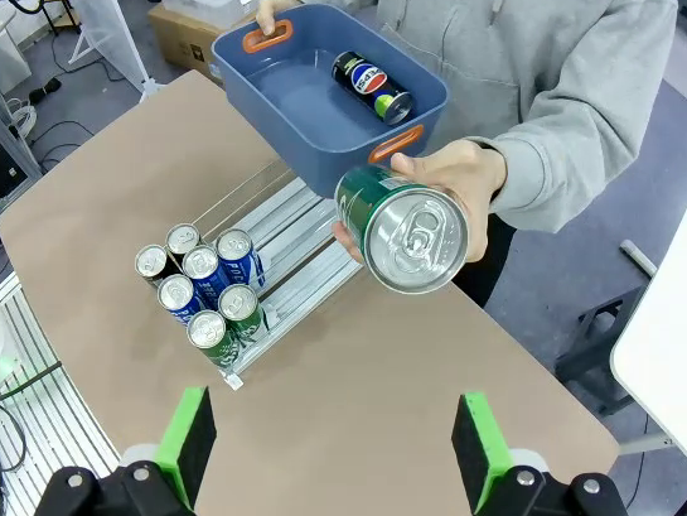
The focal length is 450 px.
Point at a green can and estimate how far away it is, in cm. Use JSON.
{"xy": [209, 336], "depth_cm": 56.7}
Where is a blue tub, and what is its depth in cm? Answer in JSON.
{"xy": [280, 83], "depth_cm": 58.5}
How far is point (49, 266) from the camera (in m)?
0.778
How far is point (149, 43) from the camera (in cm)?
236.7
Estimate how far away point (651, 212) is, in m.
1.833
